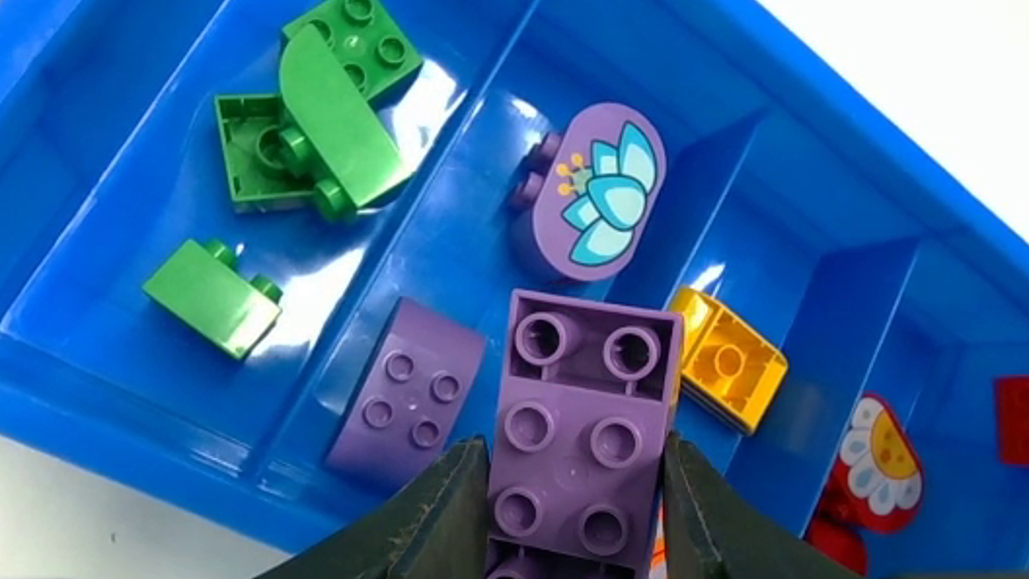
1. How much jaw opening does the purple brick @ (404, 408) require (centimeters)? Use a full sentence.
Edge to edge, the purple brick @ (404, 408) spans 3.1 centimetres.
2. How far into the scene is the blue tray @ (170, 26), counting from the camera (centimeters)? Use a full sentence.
The depth at the blue tray @ (170, 26) is 21.3 centimetres.
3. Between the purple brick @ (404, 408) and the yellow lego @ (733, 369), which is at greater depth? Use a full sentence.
Given the purple brick @ (404, 408) and the yellow lego @ (733, 369), the farther one from the lens is the yellow lego.
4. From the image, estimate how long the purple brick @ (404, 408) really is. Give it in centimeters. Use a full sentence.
The object referred to as the purple brick @ (404, 408) is roughly 5.8 centimetres long.
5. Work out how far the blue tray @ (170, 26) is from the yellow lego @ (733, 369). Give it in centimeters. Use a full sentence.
Going straight from the blue tray @ (170, 26) to the yellow lego @ (733, 369) covers 21.4 centimetres.
